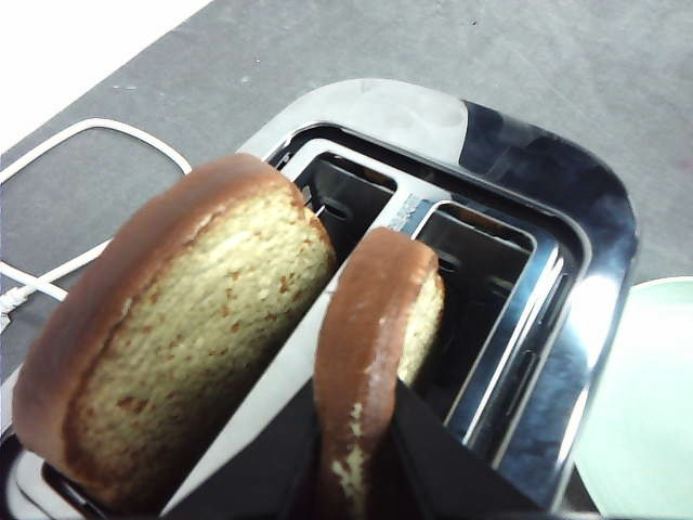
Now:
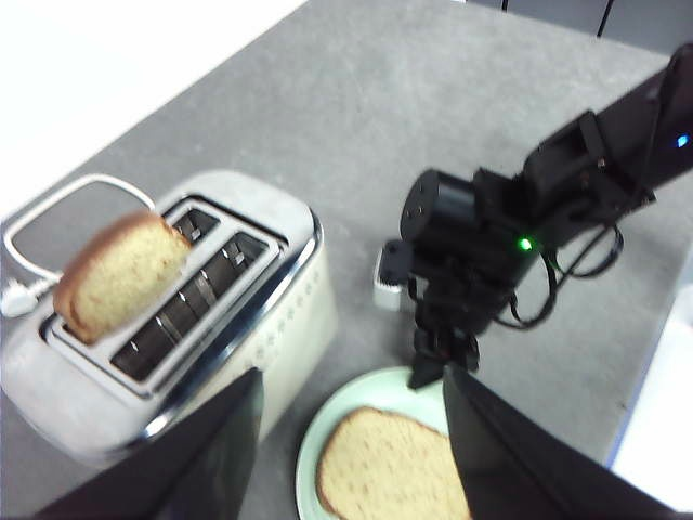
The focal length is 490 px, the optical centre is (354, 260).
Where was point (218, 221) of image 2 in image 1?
[389, 182]
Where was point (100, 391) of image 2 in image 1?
out of view
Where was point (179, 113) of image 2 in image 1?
[211, 31]
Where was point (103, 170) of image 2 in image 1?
[105, 112]
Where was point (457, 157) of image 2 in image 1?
[641, 88]
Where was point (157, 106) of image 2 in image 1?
[179, 22]
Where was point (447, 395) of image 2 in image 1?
on the gripper
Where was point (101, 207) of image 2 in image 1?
[105, 166]
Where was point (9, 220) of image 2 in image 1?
out of view
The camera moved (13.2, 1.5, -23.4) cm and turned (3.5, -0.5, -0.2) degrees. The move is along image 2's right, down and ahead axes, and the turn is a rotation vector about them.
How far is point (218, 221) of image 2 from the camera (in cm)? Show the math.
Match in image 1: (389, 182)
Lens distortion: small
Without the rotation = (389, 182) rotated by (-3.5, 0.5, 0.2) degrees = (393, 213)
Shift in x = 393 − 218 = 175 px
Pixels from centre = 393 − 354 = 39 px
Depth = (focal length × move right − pixels from centre × move ahead) / shift = (490 × 13.2 − 39 × (-23.4)) / 175 = (6468 − (-912.6)) / 175 = 7380.6 / 175 = 42.2 cm
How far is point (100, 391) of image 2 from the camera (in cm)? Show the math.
Match in image 1: out of view, so can't triangulate
Estimated depth ≈ 33.4 cm
